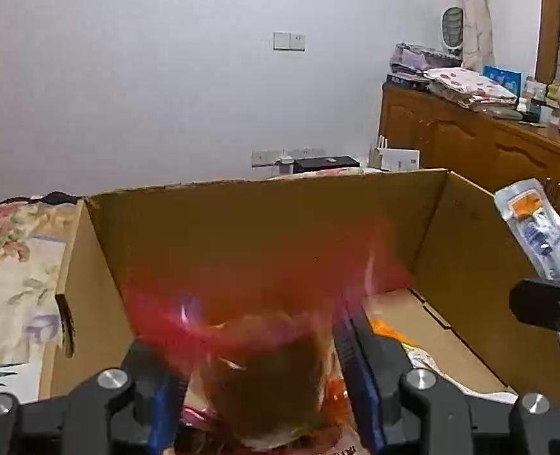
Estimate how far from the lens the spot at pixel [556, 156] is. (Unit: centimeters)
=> approximately 118.1 centimeters
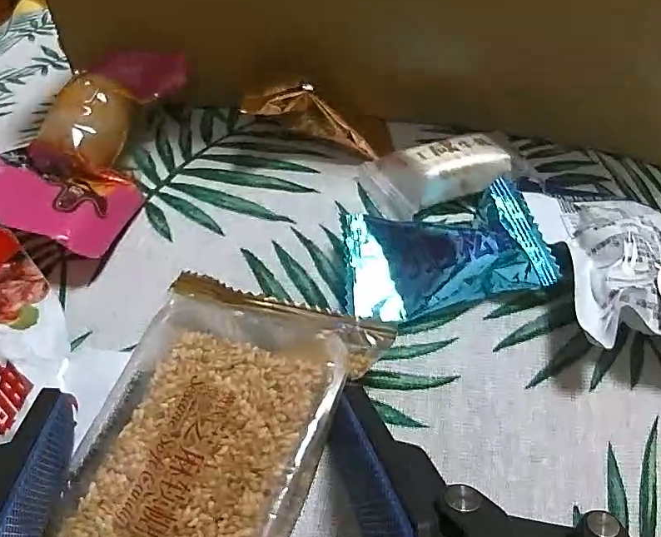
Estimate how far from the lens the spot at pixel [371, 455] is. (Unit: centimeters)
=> approximately 9.7 centimeters
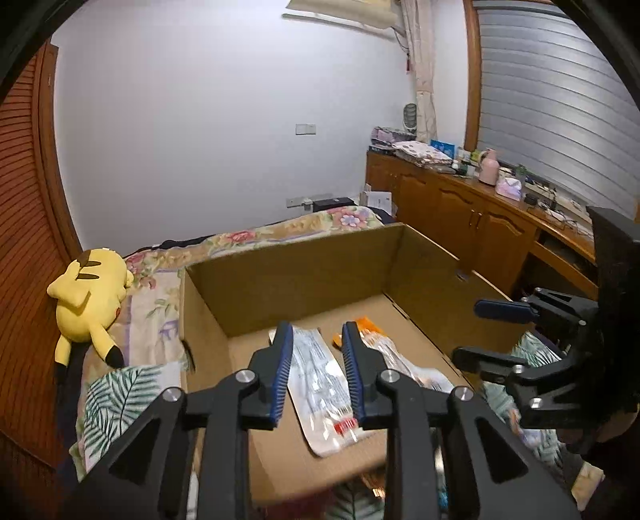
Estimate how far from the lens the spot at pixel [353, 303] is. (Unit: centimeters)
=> approximately 38.0 centimeters
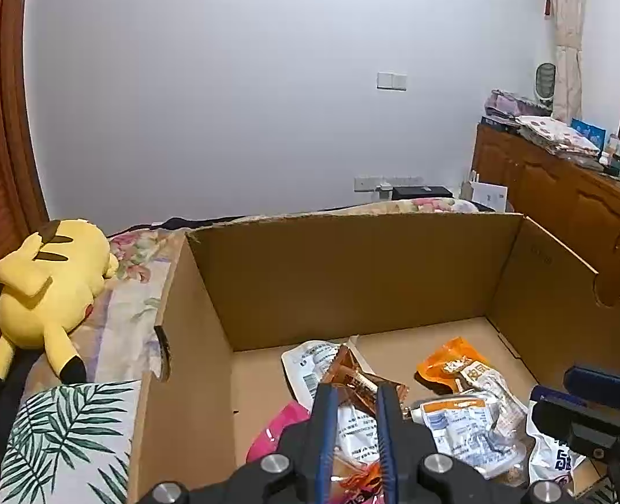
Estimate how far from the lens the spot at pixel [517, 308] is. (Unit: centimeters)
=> approximately 30.0 centimeters
